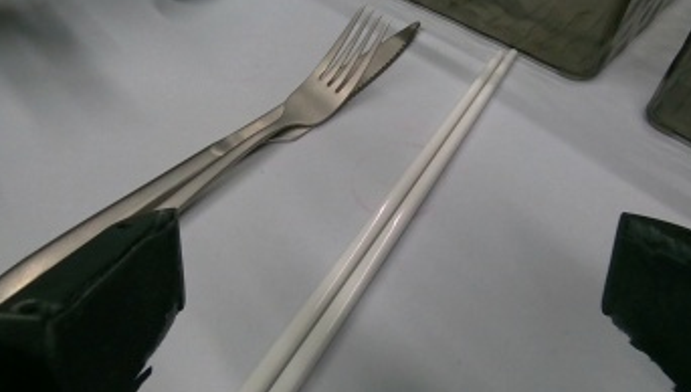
- Is the spot at 49,17 set back farther from the camera than the fork @ 328,85? Format: JSON
- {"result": true}
- How far from the camera would you say the chopsticks @ 384,229 is? Give it in millimeters. Format: JSON
- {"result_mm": 170}
- What distance separates the spot at 15,3 from the camera? Give it in millimeters. Format: JSON
- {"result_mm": 312}
- what's the real distance the spot at 15,3 to the chopsticks @ 384,229
Give it in millimeters. Format: JSON
- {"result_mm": 327}
- Camera distance of the spot at 7,71? Give it in millimeters. Format: JSON
- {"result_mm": 266}
